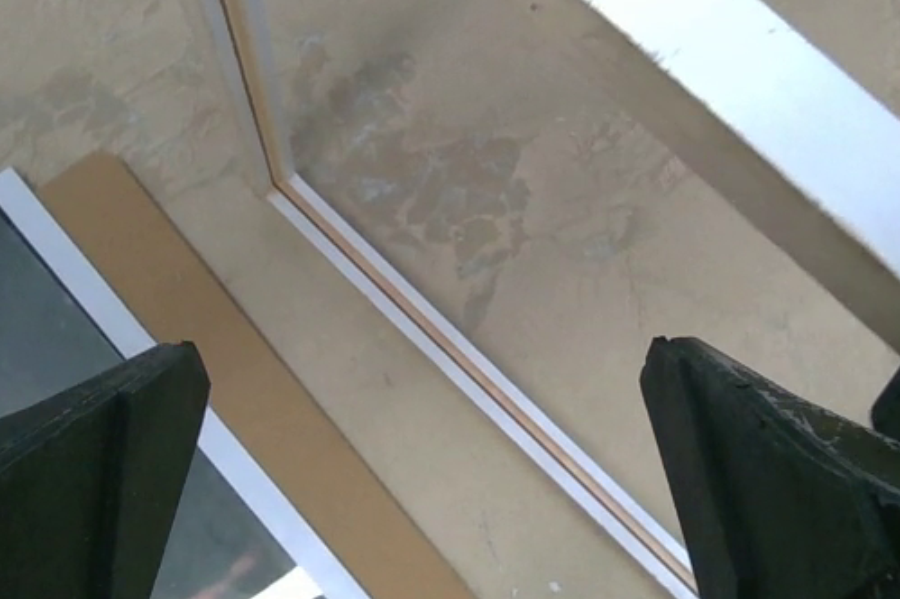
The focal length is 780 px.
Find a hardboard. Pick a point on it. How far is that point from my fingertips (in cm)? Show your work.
Where the fingertips would meet: at (428, 355), depth ≈ 14.8 cm
Hardboard: at (100, 202), depth ≈ 42.3 cm
Ahead = object depth − fingertip depth = 42.3 − 14.8 = 27.5 cm
Right of the fingertips ≈ -19.5 cm
Down from the fingertips ≈ -3.6 cm
Straight-line distance = √(ahead² + right² + down²) = √(27.5² + (-19.5)² + (-3.6)²) = 33.9 cm
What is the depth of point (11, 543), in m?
0.086
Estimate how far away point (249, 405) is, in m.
0.403
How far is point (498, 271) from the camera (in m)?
0.441
